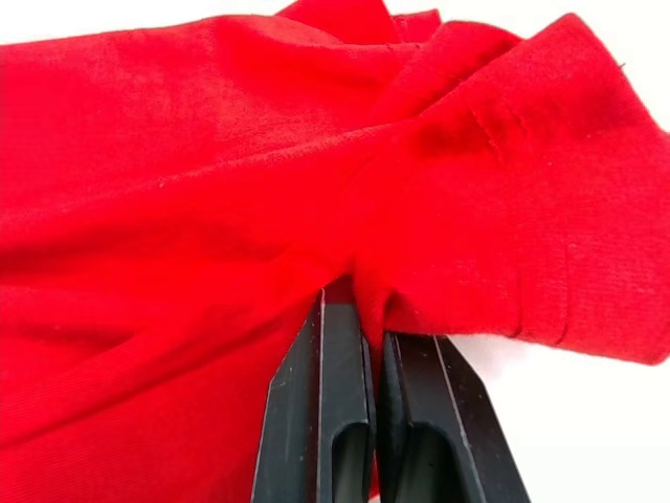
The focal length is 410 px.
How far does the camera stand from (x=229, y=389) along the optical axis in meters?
0.090

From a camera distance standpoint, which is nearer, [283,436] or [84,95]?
[283,436]

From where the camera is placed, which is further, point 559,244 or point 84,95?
point 84,95

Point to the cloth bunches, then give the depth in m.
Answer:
(439, 198), 0.073 m

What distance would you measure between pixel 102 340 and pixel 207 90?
0.067m

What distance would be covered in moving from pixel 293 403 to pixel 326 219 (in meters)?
0.044

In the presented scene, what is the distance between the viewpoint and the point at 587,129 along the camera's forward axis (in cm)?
6.5

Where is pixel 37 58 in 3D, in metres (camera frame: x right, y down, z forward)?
(-0.081, -0.051, 0.110)

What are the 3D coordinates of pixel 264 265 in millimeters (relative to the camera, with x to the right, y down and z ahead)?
(-17, 4, 95)

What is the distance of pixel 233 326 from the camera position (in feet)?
0.300

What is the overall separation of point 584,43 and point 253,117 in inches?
2.91

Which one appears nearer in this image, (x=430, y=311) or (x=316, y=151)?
(x=430, y=311)

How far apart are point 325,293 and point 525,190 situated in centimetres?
3.8

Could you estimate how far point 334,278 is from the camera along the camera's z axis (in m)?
0.088

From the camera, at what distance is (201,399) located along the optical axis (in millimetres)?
88

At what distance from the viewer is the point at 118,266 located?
3.72 inches

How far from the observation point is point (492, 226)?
0.066m

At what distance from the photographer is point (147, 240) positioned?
0.309 ft
